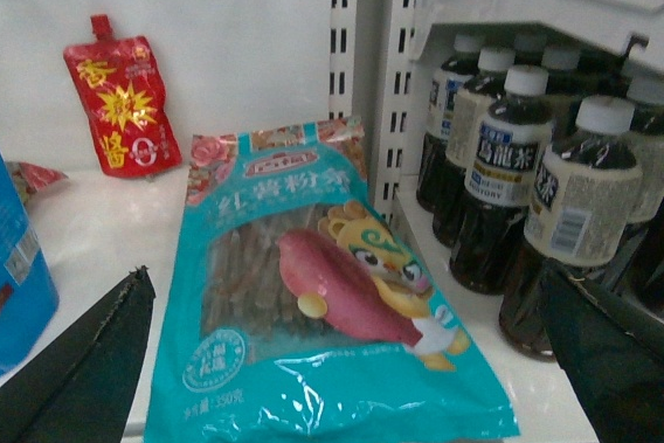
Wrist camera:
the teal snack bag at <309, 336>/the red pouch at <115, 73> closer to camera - the teal snack bag
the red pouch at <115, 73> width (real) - 8.8cm
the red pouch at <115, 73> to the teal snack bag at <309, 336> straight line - 36.1cm
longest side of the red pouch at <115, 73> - 17.3cm
